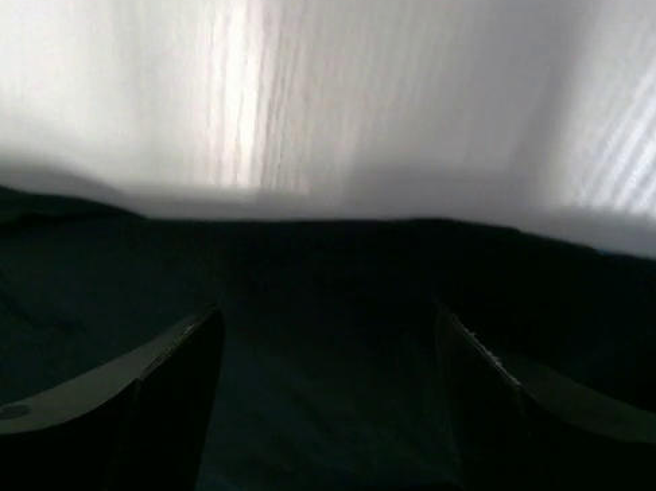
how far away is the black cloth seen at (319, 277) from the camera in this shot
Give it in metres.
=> 0.159 metres
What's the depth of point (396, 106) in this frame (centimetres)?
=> 13.1 centimetres
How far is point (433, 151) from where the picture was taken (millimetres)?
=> 134 millimetres
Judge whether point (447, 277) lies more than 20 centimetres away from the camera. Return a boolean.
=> False
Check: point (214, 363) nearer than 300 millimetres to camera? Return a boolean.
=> True
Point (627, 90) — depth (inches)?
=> 4.5 inches
